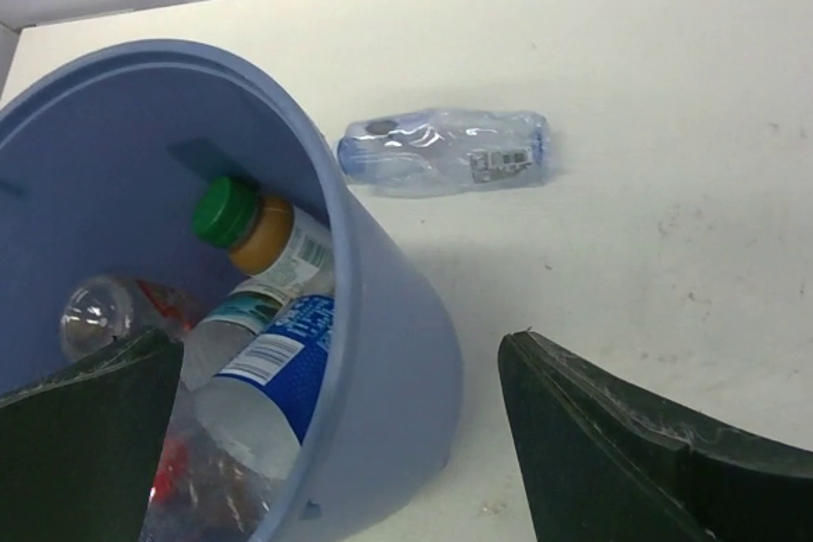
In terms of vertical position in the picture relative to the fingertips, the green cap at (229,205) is further up.
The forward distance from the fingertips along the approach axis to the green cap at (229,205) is 16 centimeters.
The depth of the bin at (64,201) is 32 centimeters.
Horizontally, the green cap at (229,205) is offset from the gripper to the left.
